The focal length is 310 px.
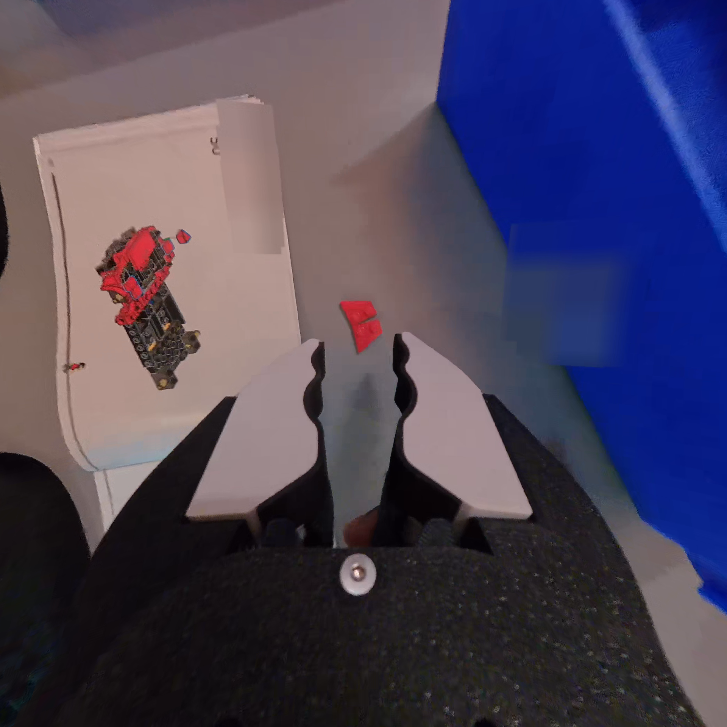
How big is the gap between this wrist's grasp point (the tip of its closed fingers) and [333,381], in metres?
0.041

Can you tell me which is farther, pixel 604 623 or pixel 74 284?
pixel 74 284

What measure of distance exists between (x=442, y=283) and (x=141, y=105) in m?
0.201

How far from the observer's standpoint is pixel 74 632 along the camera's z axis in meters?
0.047

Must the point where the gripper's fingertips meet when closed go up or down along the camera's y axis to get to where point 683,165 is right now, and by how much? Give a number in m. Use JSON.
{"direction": "up", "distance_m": 0.036}

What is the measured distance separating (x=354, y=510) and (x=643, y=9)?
0.326 meters

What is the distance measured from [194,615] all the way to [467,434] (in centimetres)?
6.5

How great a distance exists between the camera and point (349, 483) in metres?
0.175

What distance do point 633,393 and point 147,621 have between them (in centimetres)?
16.2

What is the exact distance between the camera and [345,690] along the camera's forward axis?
3.9 cm

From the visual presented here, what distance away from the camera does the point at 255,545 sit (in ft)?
0.217

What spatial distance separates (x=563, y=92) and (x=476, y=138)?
65 mm

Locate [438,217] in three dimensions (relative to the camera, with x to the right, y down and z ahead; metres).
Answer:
(0.043, -0.084, 0.176)

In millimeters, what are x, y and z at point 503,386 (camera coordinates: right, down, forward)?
(81, 13, 176)

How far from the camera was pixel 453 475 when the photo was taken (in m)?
0.070

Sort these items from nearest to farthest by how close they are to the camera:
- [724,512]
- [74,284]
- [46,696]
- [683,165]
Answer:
[46,696]
[683,165]
[724,512]
[74,284]

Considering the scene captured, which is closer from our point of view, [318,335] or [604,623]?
[604,623]

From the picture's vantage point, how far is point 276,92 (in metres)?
0.175

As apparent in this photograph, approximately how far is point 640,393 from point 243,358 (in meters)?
0.181

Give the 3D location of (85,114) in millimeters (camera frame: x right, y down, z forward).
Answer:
(-159, -143, 175)

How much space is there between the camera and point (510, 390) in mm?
176

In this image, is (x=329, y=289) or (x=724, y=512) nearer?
(x=724, y=512)

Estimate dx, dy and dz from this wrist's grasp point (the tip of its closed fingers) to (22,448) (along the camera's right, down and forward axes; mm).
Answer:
(-194, 58, 30)

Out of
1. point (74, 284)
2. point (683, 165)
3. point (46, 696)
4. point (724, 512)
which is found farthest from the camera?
point (74, 284)

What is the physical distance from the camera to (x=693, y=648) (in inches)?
6.87

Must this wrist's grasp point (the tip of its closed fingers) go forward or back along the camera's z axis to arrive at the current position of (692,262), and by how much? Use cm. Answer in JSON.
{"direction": "back", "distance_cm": 6.6}

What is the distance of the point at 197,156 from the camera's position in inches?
6.81
